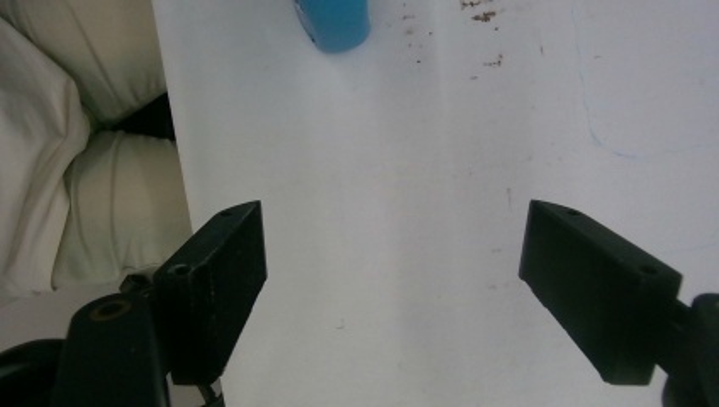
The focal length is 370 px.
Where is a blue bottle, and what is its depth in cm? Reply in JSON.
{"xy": [336, 19], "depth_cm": 21.4}
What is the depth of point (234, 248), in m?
0.083
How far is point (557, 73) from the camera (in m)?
0.263
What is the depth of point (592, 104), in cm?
26.3
